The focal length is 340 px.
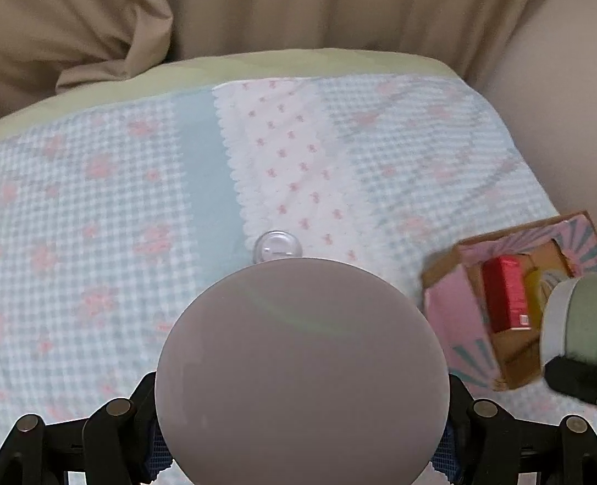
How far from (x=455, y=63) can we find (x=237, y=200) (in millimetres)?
769

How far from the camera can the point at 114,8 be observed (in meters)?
0.419

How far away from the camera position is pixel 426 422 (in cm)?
6.6

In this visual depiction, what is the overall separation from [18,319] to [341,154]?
0.504 m

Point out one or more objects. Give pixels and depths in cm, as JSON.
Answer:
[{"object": "grey lid", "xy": [299, 390], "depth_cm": 6.5}, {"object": "box", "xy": [512, 358], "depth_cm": 37.2}]

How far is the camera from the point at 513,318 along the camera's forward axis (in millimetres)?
362

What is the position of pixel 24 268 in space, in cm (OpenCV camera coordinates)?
(-36.1, 3.0, 33.6)

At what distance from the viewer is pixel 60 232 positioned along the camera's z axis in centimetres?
37.0

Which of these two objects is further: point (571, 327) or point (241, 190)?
point (241, 190)

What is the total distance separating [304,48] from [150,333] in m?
0.649

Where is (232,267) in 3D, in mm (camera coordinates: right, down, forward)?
(-76, 29, 389)

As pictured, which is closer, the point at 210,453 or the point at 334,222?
the point at 210,453

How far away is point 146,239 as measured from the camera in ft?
1.267

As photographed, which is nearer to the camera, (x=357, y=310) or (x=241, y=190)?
(x=357, y=310)

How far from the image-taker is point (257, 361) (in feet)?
0.218

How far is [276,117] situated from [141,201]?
242 millimetres

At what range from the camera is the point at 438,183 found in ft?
1.612

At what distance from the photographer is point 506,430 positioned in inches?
2.33
